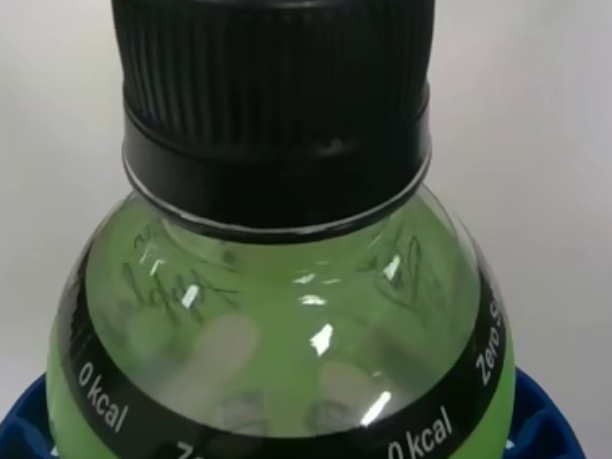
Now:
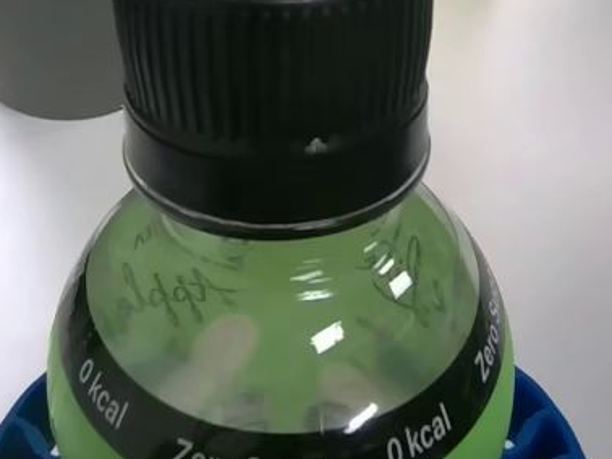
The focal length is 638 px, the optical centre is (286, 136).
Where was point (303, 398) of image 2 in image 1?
moved
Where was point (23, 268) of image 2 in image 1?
out of view
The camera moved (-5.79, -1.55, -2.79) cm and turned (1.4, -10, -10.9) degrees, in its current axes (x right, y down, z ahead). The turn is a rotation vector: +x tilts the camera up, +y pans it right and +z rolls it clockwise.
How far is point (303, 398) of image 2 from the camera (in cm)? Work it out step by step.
Match in image 1: it moved, so can't triangulate
Estimated depth ≈ 10.7 cm
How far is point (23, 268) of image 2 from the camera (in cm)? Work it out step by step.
Match in image 1: out of view, so can't triangulate
Estimated depth ≈ 36.3 cm
